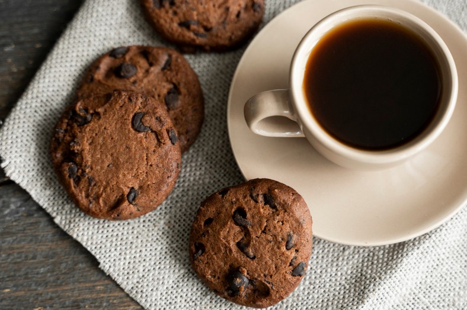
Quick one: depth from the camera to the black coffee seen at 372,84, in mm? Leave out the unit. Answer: 332
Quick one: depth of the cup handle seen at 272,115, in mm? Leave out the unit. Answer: 331
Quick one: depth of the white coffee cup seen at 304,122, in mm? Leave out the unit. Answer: 322
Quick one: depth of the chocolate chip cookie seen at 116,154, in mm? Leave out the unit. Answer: 359
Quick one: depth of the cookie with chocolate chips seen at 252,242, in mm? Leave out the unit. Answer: 347
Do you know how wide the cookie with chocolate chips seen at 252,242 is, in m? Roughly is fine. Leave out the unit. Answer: 0.06
